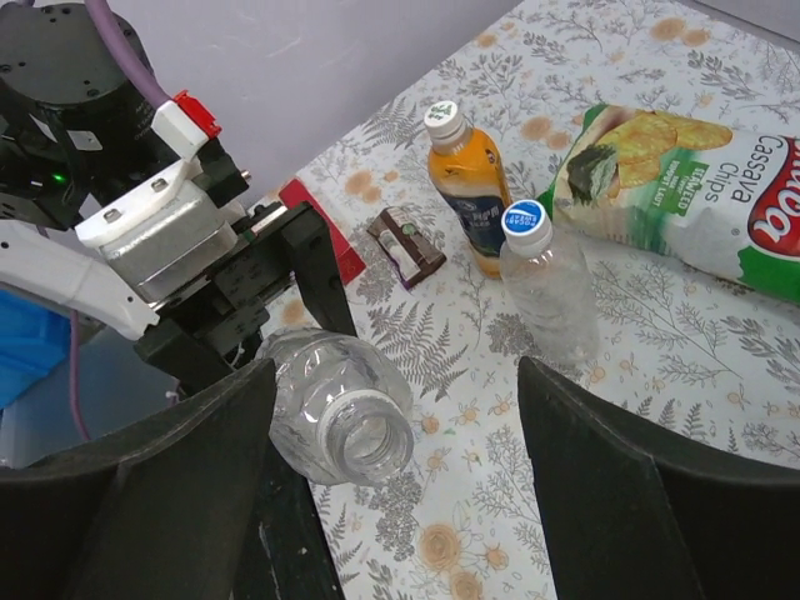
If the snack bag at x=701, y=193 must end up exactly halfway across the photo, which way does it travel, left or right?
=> left
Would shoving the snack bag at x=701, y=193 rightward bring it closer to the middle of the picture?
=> no
